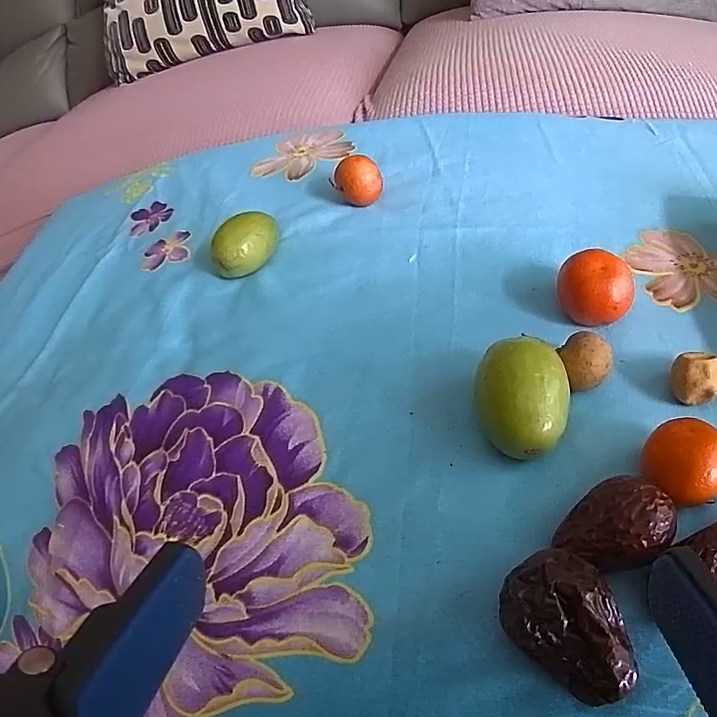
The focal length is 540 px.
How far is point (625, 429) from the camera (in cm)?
21.7
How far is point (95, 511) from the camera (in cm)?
21.9
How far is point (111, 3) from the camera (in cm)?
66.2
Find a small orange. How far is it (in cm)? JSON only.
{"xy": [686, 458], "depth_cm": 17.9}
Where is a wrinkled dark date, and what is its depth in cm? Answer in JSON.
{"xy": [561, 615], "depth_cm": 14.5}
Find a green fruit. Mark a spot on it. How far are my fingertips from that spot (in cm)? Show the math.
Where the fingertips would meet: at (422, 529), depth ≈ 13.1 cm
Green fruit: at (523, 383), depth ≈ 20.2 cm
Ahead = object depth - fingertip depth = 20.2 - 13.1 = 7.1 cm
Right of the fingertips ≈ 3.8 cm
Down from the fingertips ≈ -3.7 cm
Distance = √(ahead² + right² + down²) = √(7.1² + 3.8² + (-3.7)²) = 8.9 cm
